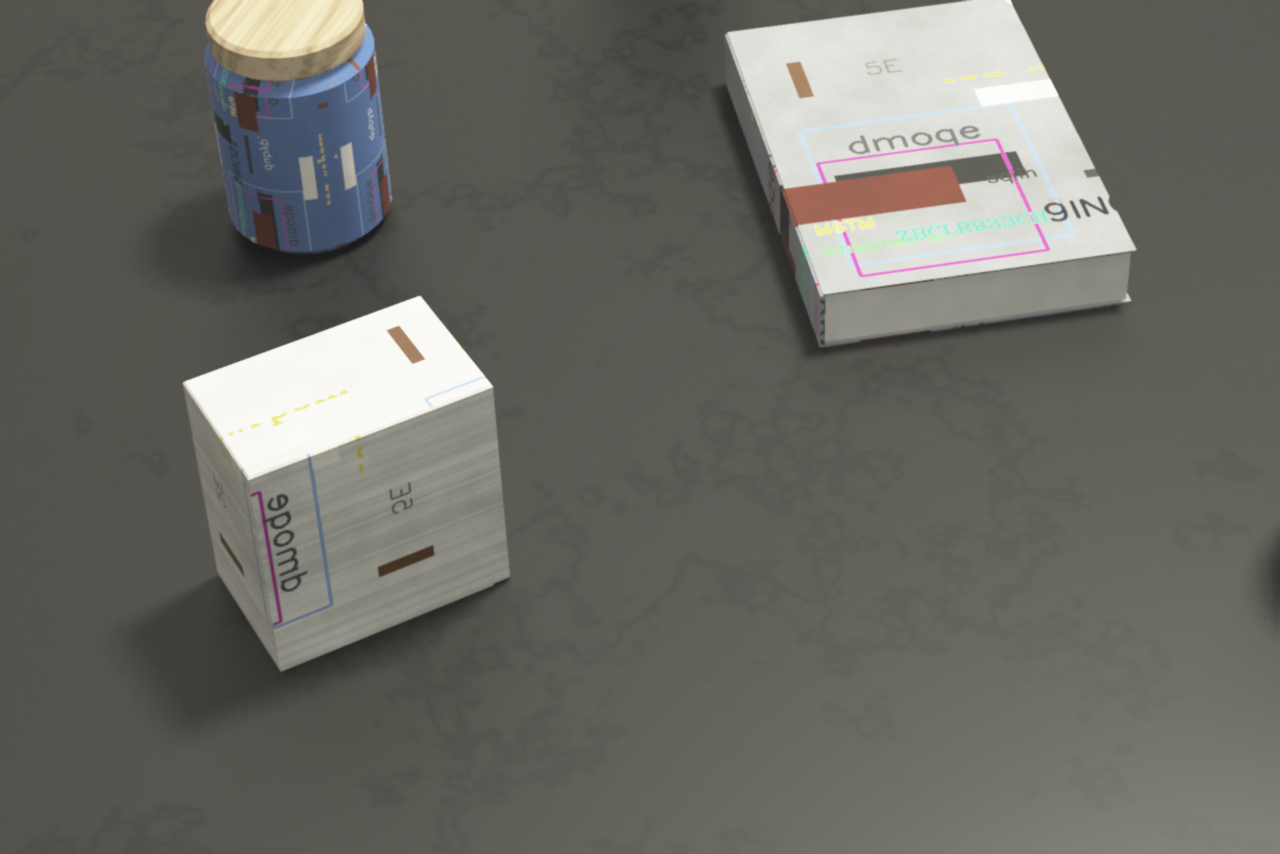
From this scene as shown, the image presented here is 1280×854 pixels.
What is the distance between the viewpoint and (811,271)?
1.182 metres

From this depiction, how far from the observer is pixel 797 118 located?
1.261m

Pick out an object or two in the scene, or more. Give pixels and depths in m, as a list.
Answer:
- box [350,480]: 1.018 m
- jar [298,121]: 1.192 m

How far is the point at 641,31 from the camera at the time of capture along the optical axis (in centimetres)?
136.6

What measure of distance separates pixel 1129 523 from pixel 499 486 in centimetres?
24.5

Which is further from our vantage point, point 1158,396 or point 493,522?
point 1158,396

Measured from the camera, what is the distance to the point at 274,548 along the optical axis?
3.344ft

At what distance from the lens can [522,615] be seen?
3.532 feet

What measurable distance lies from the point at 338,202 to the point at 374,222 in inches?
1.05

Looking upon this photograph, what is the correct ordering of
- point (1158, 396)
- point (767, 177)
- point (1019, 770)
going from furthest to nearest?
point (767, 177) > point (1158, 396) > point (1019, 770)

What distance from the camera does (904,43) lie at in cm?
130.1

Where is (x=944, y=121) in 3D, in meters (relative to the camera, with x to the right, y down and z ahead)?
(0.134, -0.134, 1.255)

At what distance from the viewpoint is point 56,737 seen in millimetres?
1038

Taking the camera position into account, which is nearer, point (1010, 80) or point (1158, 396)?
point (1158, 396)

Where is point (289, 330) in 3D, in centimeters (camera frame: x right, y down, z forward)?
(-14.8, -4.1, 120.7)

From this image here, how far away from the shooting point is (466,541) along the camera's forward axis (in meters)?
1.067

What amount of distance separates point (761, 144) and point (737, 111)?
56mm

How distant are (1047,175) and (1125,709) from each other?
0.934 ft
